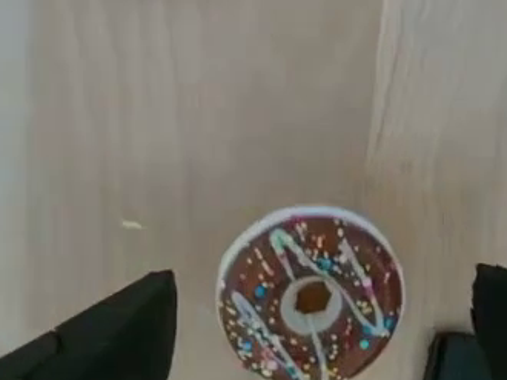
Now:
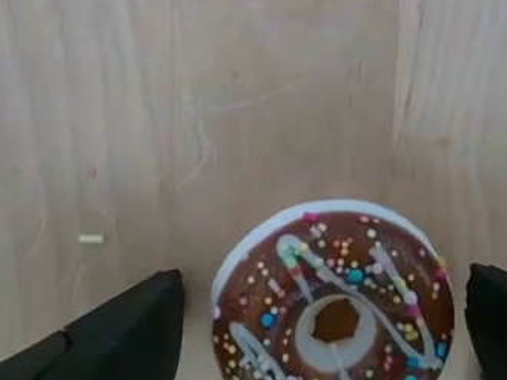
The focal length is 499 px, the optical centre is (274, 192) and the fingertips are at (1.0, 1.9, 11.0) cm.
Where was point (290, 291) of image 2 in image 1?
[278, 271]
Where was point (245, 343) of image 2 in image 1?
[242, 308]
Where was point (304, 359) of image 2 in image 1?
[286, 323]
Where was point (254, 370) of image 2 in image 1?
[247, 327]
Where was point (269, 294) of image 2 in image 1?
[262, 272]
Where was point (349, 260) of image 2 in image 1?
[322, 251]
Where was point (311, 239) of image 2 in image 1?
[295, 234]
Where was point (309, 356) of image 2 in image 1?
[290, 321]
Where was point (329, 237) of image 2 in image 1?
[308, 233]
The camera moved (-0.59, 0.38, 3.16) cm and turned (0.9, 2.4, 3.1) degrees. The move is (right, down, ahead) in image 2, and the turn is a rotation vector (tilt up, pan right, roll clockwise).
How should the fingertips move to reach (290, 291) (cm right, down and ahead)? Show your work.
Match in image 1: (278, 271)
Lens distortion: small
Corrected for the turn = (278, 271) rotated by (-0.9, -2.4, -3.1) degrees = (262, 279)
Shift in x = 262 - 290 = -28 px
Pixels from centre = 262 - 274 = -12 px
Depth = (focal length * move right - pixels from centre * move ahead) / shift = (499 * (-0.59) - (-12) * 3.16) / (-28) = (-294.41 - (-37.92)) / (-28) = -256.49 / (-28) = 9.2 cm
Right of the camera = (x - centre x) * depth / focal length = (290 - 274) * 9.2 / 499 = 0.3 cm
Down from the camera = (y - centre y) * depth / focal length = (291 - 192) * 9.2 / 499 = 1.8 cm
Offset = (right, down, depth) - fingertips = (0.3, 1.8, 9.2) - (1.0, 1.9, 11.0) = (-0.7, -0.1, -1.8) cm
Is that point where the fingertips would close? yes
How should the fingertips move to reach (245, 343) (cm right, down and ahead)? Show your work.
Match in image 1: (242, 308)
Lens distortion: small
Corrected for the turn = (242, 308) rotated by (-0.9, -2.4, -3.1) degrees = (227, 319)
Shift in y = 319 - 343 = -24 px
Pixels from centre = 319 - 192 = 127 px
Depth = (focal length * move down - pixels from centre * move ahead) / shift = (499 * 0.38 - 127 * 3.16) / (-24) = (189.62 - 401.32) / (-24) = -211.7 / (-24) = 8.8 cm
Right of the camera = (x - centre x) * depth / focal length = (245 - 274) * 8.8 / 499 = -0.5 cm
Down from the camera = (y - centre y) * depth / focal length = (343 - 192) * 8.8 / 499 = 2.7 cm
Offset = (right, down, depth) - fingertips = (-0.5, 2.7, 8.8) - (1.0, 1.9, 11.0) = (-1.5, 0.8, -2.2) cm
Is that point where the fingertips would close? yes
